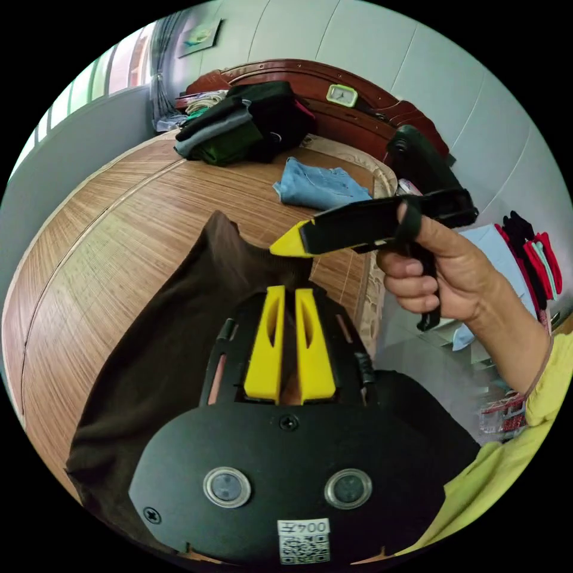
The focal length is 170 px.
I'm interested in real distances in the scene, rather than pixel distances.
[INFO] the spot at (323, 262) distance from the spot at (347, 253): 0.076 m.
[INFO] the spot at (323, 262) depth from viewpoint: 0.341 m.
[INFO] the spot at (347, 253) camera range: 0.371 m.
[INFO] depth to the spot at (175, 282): 0.264 m.
